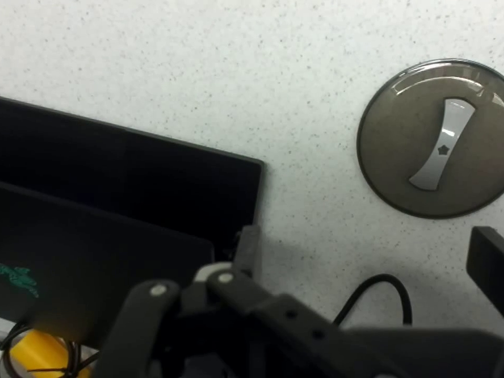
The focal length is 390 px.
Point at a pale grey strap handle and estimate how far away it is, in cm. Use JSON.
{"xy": [458, 109], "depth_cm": 25.8}
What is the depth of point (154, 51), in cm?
29.1
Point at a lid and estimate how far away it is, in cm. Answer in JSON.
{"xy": [444, 132], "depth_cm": 26.5}
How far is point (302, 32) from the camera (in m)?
0.26
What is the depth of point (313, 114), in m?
0.28
